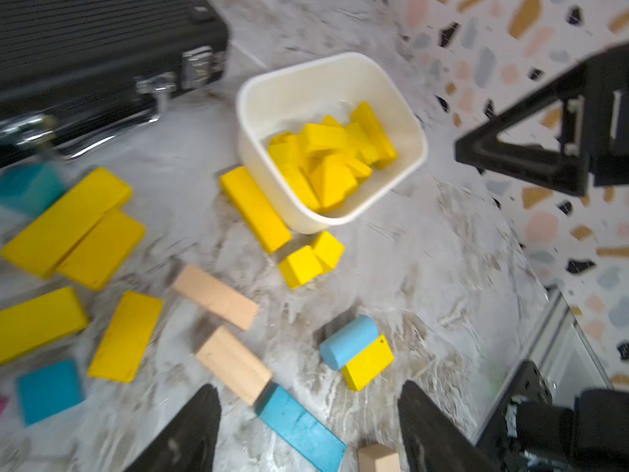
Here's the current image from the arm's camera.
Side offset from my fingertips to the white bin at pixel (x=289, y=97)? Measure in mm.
25 to the left
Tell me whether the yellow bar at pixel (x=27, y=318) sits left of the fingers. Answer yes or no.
yes
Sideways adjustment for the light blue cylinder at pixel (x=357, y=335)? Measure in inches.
2.0 to the right
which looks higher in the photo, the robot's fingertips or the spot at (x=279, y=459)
the robot's fingertips
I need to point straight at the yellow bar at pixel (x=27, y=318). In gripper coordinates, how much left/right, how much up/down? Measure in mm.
192 to the left / 34 down
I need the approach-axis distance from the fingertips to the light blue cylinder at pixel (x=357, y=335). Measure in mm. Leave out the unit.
143
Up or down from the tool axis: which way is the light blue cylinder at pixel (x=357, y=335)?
down
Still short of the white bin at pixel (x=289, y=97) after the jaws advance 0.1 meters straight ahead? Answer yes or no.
yes
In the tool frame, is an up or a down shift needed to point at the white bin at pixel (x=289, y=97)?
up
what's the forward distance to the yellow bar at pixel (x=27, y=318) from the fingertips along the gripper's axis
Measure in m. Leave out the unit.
0.077
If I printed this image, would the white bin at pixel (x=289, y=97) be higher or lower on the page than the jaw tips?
higher
